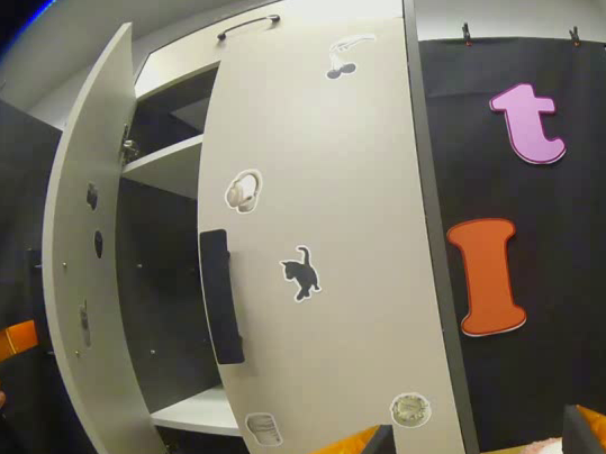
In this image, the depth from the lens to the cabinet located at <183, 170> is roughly 63 centimeters.
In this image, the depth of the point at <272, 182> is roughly 43 centimeters.
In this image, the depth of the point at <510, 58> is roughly 86 centimeters.
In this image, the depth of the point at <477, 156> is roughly 82 centimeters.
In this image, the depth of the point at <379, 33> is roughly 45 centimeters.
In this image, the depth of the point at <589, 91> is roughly 74 centimeters.
